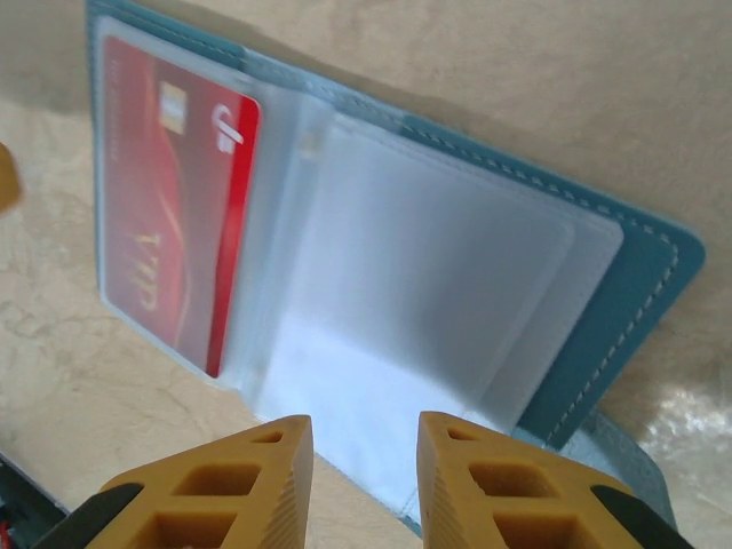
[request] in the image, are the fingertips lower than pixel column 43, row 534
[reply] no
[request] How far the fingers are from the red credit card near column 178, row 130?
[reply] 0.089 m
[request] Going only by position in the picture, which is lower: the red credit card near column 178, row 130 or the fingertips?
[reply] the fingertips
